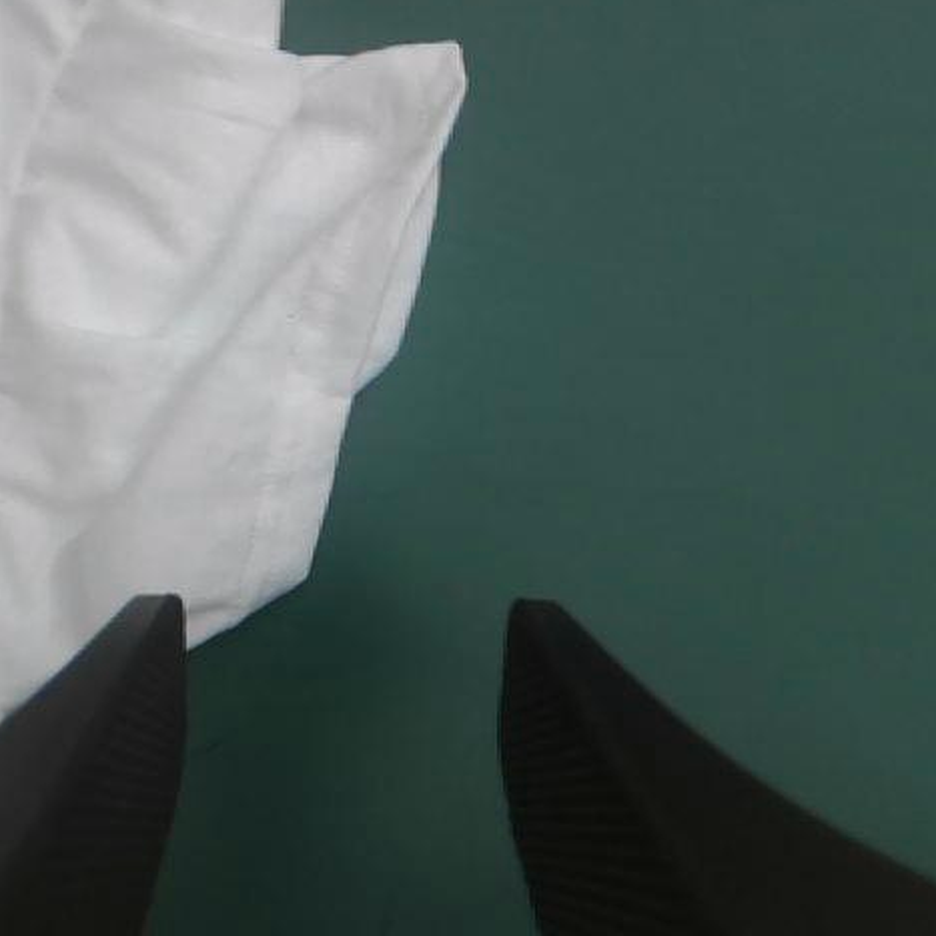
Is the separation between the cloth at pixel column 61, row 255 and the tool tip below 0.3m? yes
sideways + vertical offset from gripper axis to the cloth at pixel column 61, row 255 left 0.067m, up 0.023m
